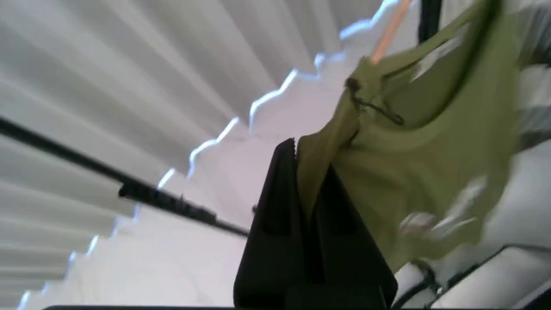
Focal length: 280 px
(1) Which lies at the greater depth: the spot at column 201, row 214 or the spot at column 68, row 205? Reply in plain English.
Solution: Comparing the spot at column 68, row 205 and the spot at column 201, row 214, the more distant object is the spot at column 68, row 205.
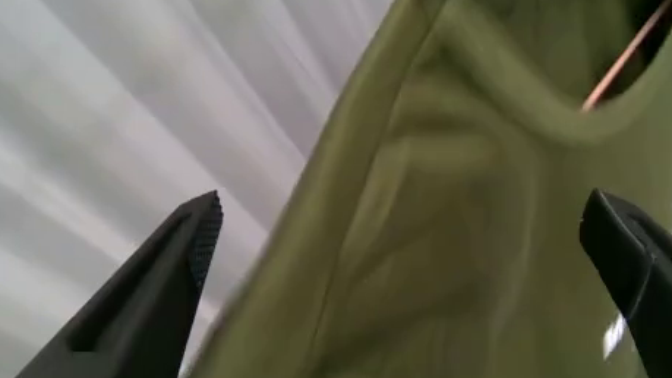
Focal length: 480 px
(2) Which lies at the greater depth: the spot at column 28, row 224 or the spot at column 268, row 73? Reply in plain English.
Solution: Comparing the spot at column 268, row 73 and the spot at column 28, row 224, the more distant object is the spot at column 268, row 73.
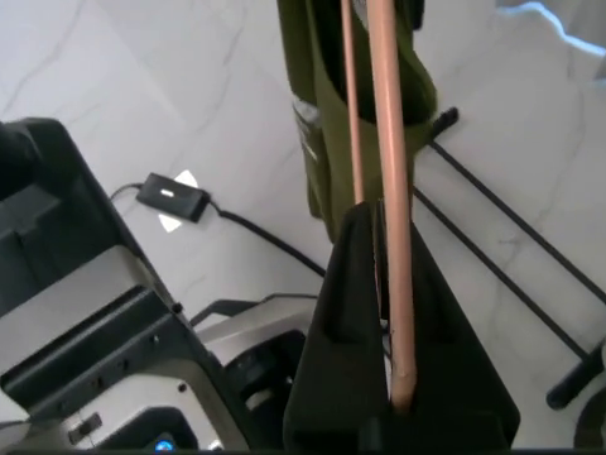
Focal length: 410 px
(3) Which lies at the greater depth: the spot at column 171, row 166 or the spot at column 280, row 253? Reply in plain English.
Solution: Comparing the spot at column 280, row 253 and the spot at column 171, row 166, the more distant object is the spot at column 171, row 166.
